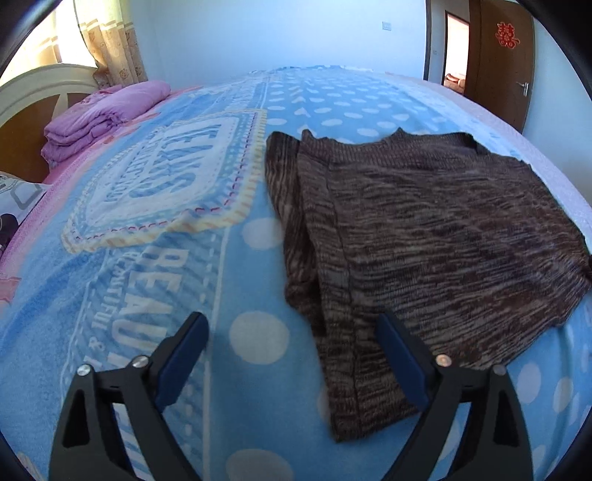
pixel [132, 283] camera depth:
5.2 in
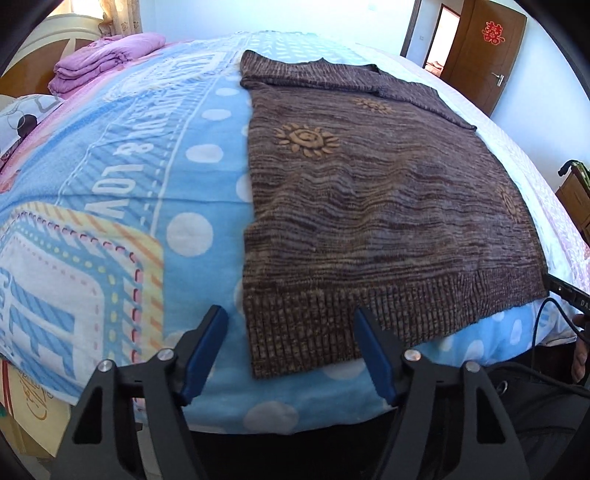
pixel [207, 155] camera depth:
6.2 in
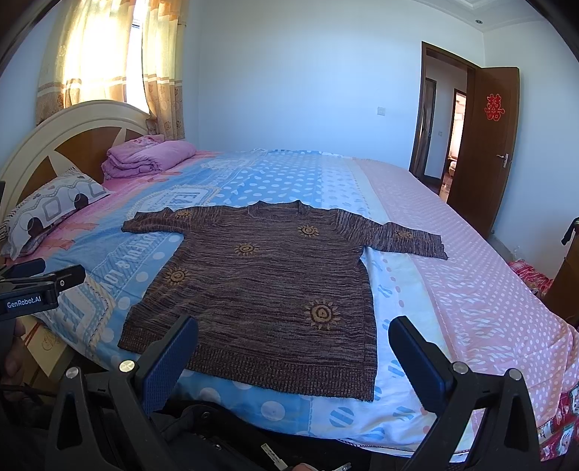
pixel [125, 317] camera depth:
11.8 in
